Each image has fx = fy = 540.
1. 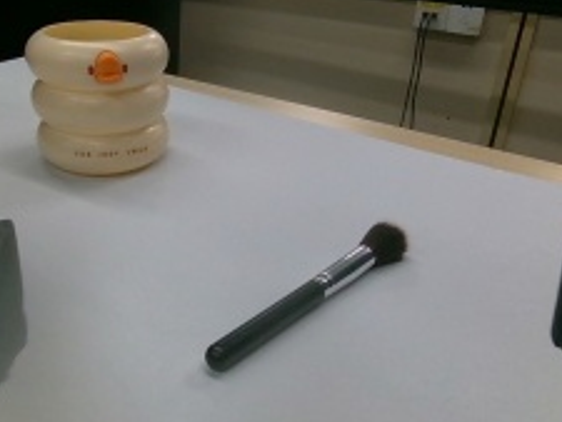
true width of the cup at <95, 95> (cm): 9.4
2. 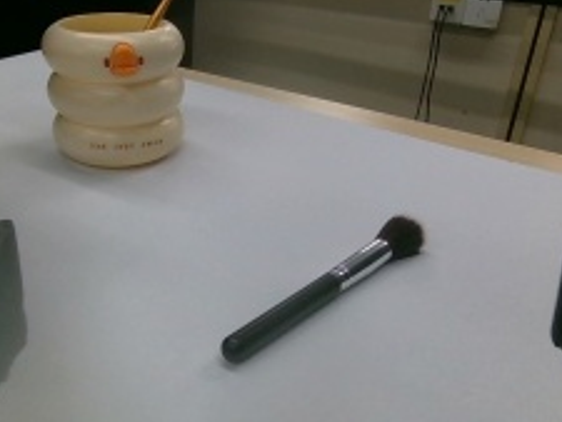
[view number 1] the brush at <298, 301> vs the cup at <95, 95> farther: cup
